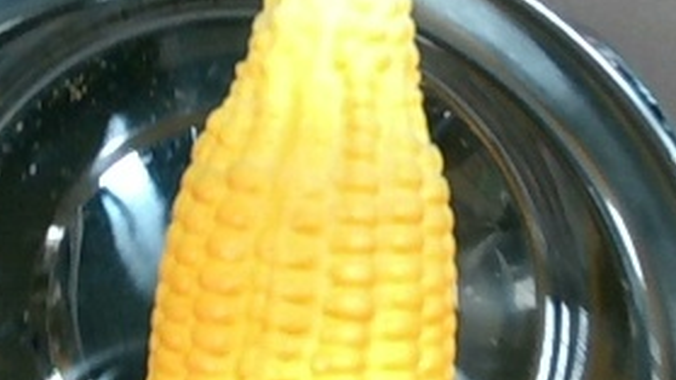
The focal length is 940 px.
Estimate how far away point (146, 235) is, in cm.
30.5
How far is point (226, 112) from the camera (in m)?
0.132
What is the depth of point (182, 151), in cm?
29.9
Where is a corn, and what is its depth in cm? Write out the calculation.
Pixel: (299, 373)
Edge pixels: (156, 312), (454, 312)
Span in pixels = 454 - 156 = 298 px
True span: about 4.1 cm
Depth = focal length * true span / span in pixels = 940 * 4.1 / 298 = 12.9 cm
